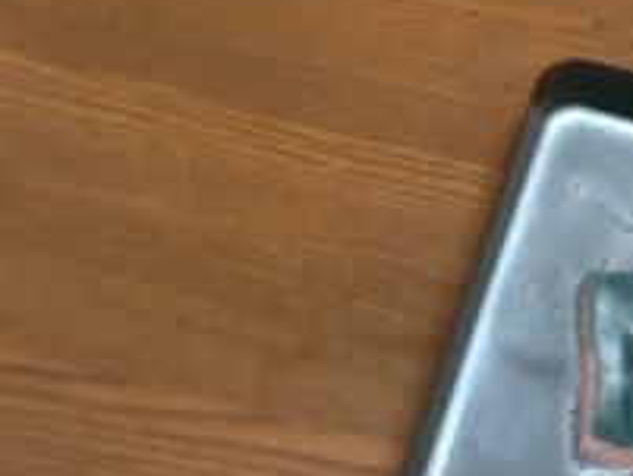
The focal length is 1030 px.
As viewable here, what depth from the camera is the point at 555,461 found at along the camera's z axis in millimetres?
446

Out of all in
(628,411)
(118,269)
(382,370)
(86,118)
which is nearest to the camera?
(628,411)

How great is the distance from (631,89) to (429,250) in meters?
0.134

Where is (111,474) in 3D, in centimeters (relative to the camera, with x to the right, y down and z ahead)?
(-8.7, 10.4, 47.8)

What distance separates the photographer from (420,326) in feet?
1.632

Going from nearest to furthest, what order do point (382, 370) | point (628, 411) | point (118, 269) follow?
point (628, 411)
point (382, 370)
point (118, 269)

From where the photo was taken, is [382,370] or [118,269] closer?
[382,370]

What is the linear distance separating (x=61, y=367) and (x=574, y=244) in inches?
9.73

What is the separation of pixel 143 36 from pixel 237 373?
0.213 metres

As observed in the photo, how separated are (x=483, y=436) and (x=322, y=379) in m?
0.081

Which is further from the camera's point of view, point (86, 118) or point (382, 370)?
point (86, 118)

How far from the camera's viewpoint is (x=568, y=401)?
1.510 ft

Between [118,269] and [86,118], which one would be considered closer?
[118,269]

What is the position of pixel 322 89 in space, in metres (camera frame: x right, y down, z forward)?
(0.006, -0.079, 0.578)

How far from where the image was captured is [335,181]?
0.546 meters

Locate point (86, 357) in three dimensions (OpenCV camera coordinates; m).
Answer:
(-0.101, 0.056, 0.509)

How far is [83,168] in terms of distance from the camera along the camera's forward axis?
0.565 metres

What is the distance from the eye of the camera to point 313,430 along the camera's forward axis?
0.478m

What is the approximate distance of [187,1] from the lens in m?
0.619

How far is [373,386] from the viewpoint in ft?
1.592

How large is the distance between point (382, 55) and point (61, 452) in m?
0.265

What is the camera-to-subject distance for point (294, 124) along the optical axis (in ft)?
1.859

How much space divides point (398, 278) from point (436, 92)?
0.117m
